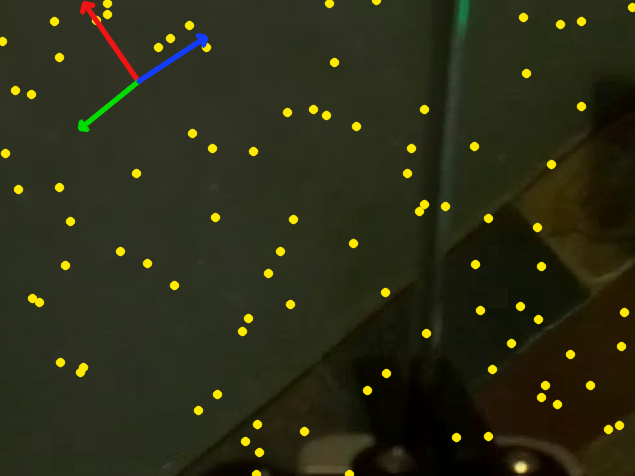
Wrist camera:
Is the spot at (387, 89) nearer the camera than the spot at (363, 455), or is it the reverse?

spot at (363, 455)

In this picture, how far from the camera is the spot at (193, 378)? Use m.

0.403

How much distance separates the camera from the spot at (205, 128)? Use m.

0.383

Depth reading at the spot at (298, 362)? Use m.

0.396

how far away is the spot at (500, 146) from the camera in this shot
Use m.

0.373

